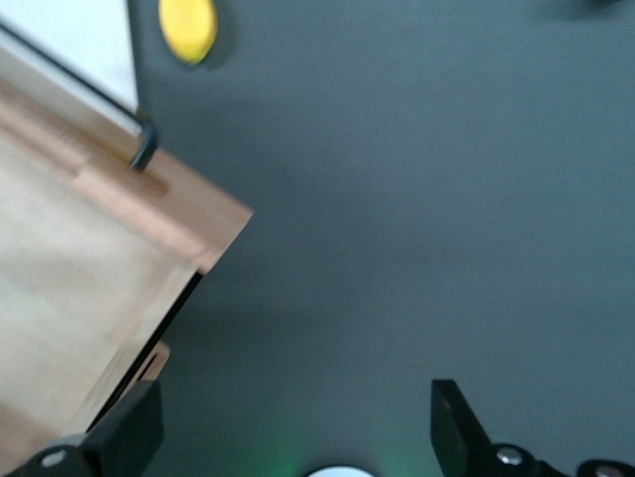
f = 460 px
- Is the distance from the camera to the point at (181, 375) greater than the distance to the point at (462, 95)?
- yes
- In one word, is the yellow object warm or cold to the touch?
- Indeterminable.
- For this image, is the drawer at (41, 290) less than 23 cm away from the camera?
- no
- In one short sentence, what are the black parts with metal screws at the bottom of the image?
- They appear to be the fingers of a gripper.
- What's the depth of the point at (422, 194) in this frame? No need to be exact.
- 56 cm
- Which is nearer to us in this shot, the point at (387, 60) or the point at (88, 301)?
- the point at (88, 301)
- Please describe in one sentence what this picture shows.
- The picture shows a light wooden structure with a black bar on it and a yellow object nearby, on a dark grey-blue surface, with black gripper fingers at the lower edge.
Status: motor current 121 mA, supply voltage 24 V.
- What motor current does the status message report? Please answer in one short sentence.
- The reported motor current is 121 mA.
